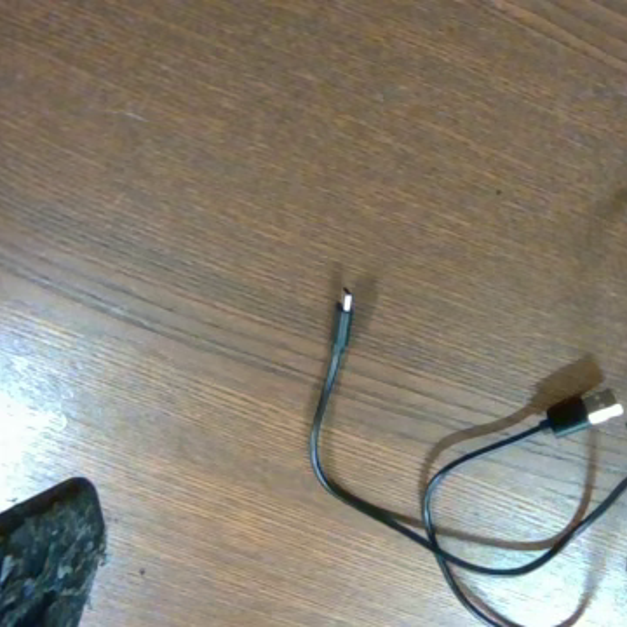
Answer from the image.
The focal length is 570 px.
The small plug at (586, 410): nearer than 0.085 metres to the end effector's fingertips? (yes/no)
no
